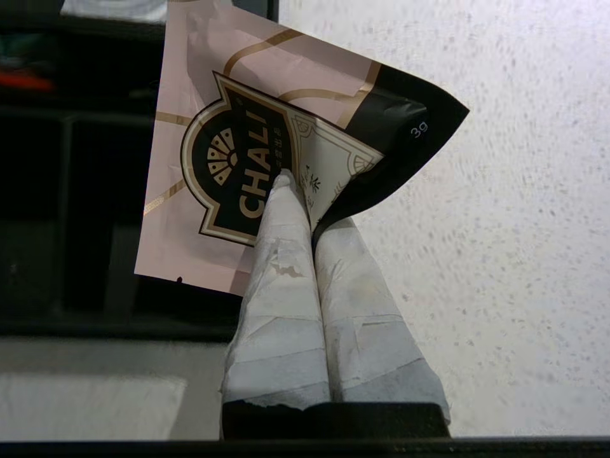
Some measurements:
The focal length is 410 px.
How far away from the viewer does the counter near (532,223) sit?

~26.7 cm

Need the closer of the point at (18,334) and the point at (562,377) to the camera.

the point at (18,334)

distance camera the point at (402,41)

~28.5 cm

